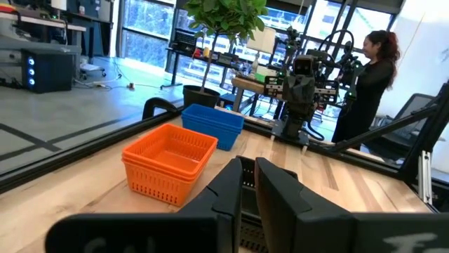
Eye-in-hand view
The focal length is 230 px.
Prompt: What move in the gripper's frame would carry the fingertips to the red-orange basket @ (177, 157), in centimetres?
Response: 11.1 left, 15.5 down and 31.2 forward

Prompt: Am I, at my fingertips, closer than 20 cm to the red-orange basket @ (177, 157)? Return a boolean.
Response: False

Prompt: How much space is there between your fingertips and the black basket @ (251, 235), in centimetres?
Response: 20.9

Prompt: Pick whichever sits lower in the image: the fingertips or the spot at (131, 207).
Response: The spot at (131, 207)

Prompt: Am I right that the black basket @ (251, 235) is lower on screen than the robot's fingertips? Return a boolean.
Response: True

